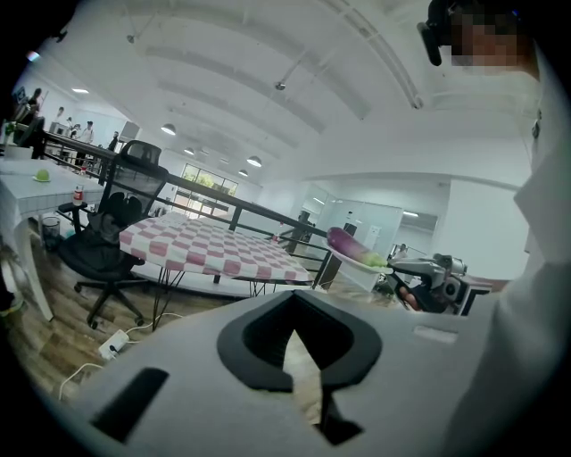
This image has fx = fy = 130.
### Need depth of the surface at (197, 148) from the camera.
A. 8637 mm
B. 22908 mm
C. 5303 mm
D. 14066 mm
C

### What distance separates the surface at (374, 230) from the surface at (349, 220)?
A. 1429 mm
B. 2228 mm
B

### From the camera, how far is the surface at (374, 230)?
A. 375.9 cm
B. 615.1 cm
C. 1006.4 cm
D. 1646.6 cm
A

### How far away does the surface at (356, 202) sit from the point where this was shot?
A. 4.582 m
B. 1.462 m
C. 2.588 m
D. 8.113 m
A

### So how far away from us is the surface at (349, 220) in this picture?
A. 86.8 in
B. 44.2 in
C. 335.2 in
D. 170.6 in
A

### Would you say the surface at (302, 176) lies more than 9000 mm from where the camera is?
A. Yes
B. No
B

